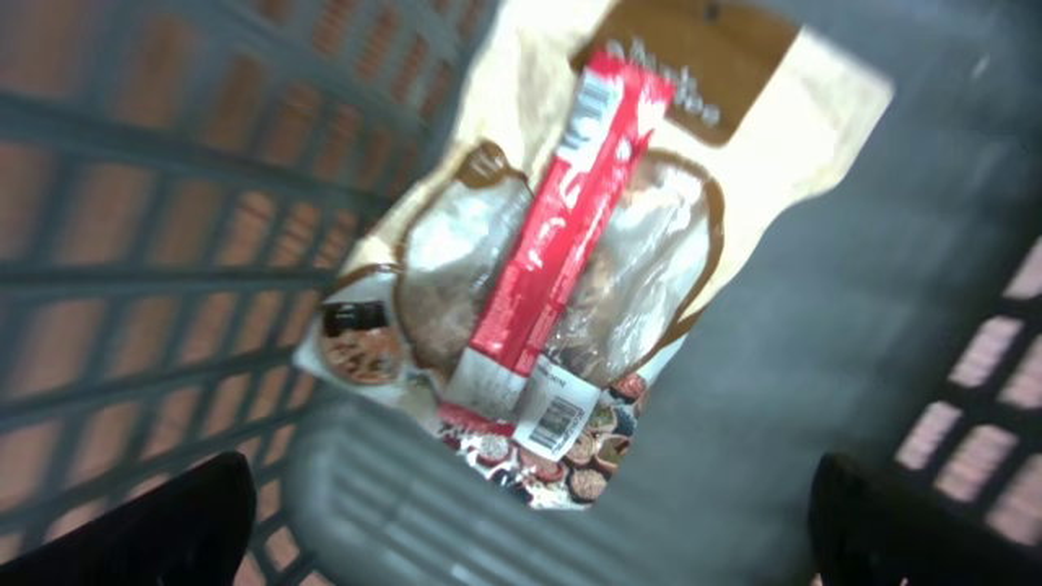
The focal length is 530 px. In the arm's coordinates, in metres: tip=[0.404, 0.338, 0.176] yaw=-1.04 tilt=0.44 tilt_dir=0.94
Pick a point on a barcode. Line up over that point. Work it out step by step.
Barcode: pixel (562, 415)
Spot straight below the gripper: (577, 361)
Gap right in the picture ≈ -0.006 m
Gap up in the picture ≈ -0.023 m
Picture right, in the arm's axes = (cos(yaw), sin(yaw)) = (cos(-1.04), sin(-1.04)) = (0.506, -0.862)
Picture up, in the arm's axes = (-sin(yaw), cos(yaw)) = (0.862, 0.506)
Move = gap right × picture right + gap up × picture up = -0.006 × (0.506, -0.862) + (-0.023) × (0.862, 0.506) = (-0.023, -0.006) m
Target = tip + move = (0.404, 0.338) + (-0.023, -0.006) = (0.381, 0.332) m
Length of the move = √((-0.023)² + (-0.006)²) = 0.024 m
Already lined up (within 0.02 m)? 0.024 ≥ 0.02, so no
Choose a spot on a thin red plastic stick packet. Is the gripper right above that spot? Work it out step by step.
Thin red plastic stick packet: pixel (624, 96)
Spot straight below the gripper: (577, 361)
Gap right in the picture ≈ 0.018 m
Gap up in the picture ≈ 0.103 m
Picture right, in the arm's axes = (cos(yaw), sin(yaw)) = (cos(-1.04), sin(-1.04)) = (0.506, -0.862)
Picture up, in the arm's axes = (-sin(yaw), cos(yaw)) = (0.862, 0.506)
Move = gap right × picture right + gap up × picture up = 0.018 × (0.506, -0.862) + 0.103 × (0.862, 0.506) = (0.098, 0.037) m
Target = tip + move = (0.404, 0.338) + (0.098, 0.037) = (0.502, 0.375) m
Length of the move = √(0.098² + 0.037²) = 0.105 m
Lined up (within 0.02 m)? 0.105 ≥ 0.02, so no
